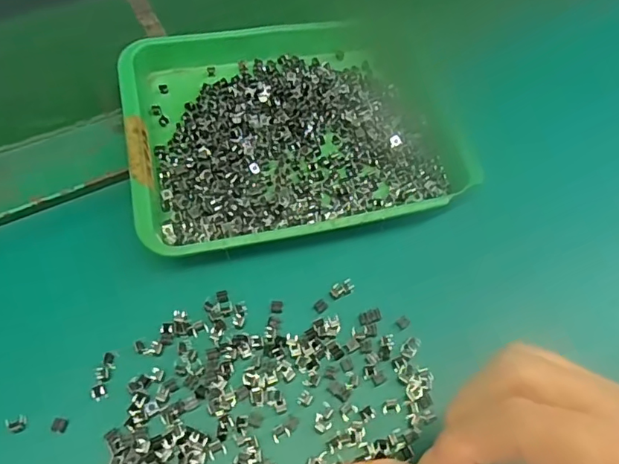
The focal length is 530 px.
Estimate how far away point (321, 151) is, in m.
0.345
